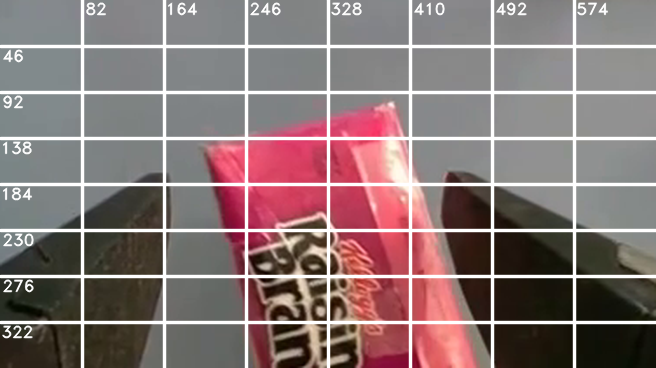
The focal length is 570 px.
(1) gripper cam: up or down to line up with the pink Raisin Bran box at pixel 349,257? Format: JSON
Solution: {"result": "down"}
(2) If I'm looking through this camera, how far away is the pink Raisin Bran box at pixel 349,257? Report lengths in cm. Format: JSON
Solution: {"result_cm": 11.4}
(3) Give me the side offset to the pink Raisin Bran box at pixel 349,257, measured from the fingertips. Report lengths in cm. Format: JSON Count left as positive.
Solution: {"left_cm": -0.7}
